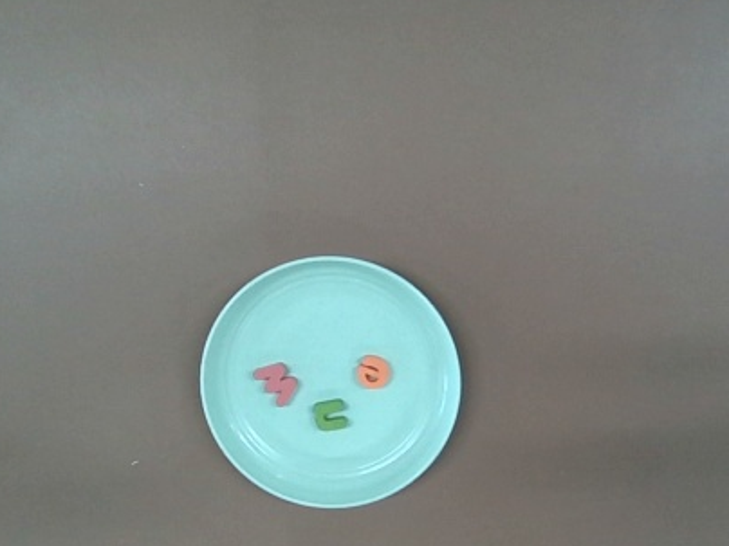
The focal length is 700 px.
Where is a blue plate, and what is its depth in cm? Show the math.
Location: (331, 427)
Endpoints: (240, 292), (421, 473)
Size in pixels = √((421 - 240)² + (473 - 292)²) = 256 px
Physical size ≈ 19.8 cm
Distance = focal length · physical size / size in pixels = 700 · 19.8 / 256 = 54.1 cm
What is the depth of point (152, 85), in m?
0.511
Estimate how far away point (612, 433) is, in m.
0.563
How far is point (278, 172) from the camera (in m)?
0.523
